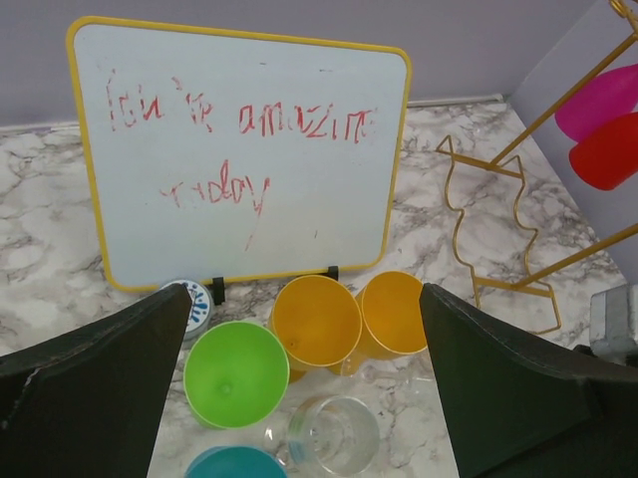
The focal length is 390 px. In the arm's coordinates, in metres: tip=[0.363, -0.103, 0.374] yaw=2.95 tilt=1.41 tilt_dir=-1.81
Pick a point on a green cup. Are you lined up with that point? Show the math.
Green cup: pixel (235, 370)
Going straight down, the gripper lands at: (229, 401)
Offset right in the image ≈ 0.003 m
Offset up in the image ≈ 0.029 m
Image right, in the arm's axes = (cos(yaw), sin(yaw)) = (cos(2.95), sin(2.95)) = (-0.982, 0.190)
Image up, in the arm's axes = (-sin(yaw), cos(yaw)) = (-0.190, -0.982)
Move = offset right × image right + offset up × image up = 0.003 × (-0.982, 0.190) + 0.029 × (-0.190, -0.982) = (-0.008, -0.028) m
Target = tip + move = (0.363, -0.103) + (-0.008, -0.028) = (0.355, -0.131) m
Length of the move = √((-0.008)² + (-0.028)²) = 0.029 m
Lined up (within 0.02 m)? 0.029 ≥ 0.02, so no
